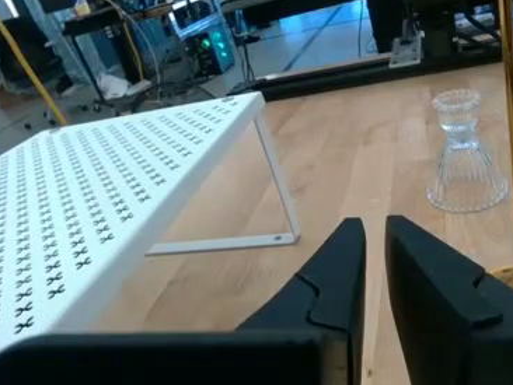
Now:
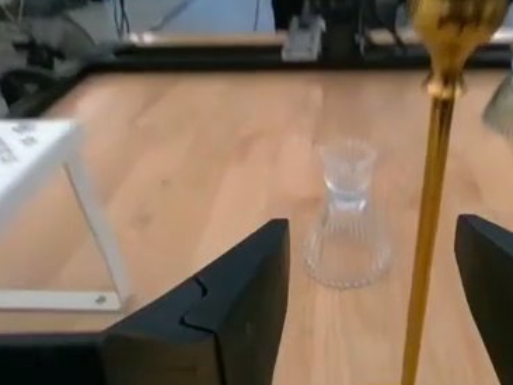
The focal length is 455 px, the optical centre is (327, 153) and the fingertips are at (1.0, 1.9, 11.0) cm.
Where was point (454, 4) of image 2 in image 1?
out of view
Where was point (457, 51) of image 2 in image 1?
out of view
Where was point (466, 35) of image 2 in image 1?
out of view
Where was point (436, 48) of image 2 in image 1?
out of view
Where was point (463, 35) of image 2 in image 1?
out of view
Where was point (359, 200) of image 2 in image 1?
[471, 141]
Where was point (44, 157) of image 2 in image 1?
[244, 112]
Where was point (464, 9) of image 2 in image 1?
out of view
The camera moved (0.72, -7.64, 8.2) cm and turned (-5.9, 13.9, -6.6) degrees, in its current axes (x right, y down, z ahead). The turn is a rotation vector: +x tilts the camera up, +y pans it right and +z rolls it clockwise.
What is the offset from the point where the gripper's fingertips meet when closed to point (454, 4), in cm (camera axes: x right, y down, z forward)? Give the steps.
Same point in image 1: out of view, so can't triangulate
Depth: about 9.9 cm
Right of the camera = (x - centre x) * depth / focal length = (454 - 327) * 9.9 / 455 = 2.8 cm
Down from the camera = (y - centre y) * depth / focal length = (4 - 153) * 9.9 / 455 = -3.2 cm
From the fingertips = (right, down, depth) - fingertips = (2.8, -3.2, 9.9) - (1.0, 1.9, 11.0) = (1.8, -5.1, -1.1) cm
Between the fingers? no
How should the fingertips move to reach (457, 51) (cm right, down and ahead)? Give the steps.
Same point in image 1: out of view, so can't triangulate
Depth: about 10.6 cm
Right of the camera = (x - centre x) * depth / focal length = (457 - 327) * 10.6 / 455 = 3.0 cm
Down from the camera = (y - centre y) * depth / focal length = (51 - 153) * 10.6 / 455 = -2.4 cm
From the fingertips = (right, down, depth) - fingertips = (3.0, -2.4, 10.6) - (1.0, 1.9, 11.0) = (2.0, -4.3, -0.4) cm
Between the fingers? no
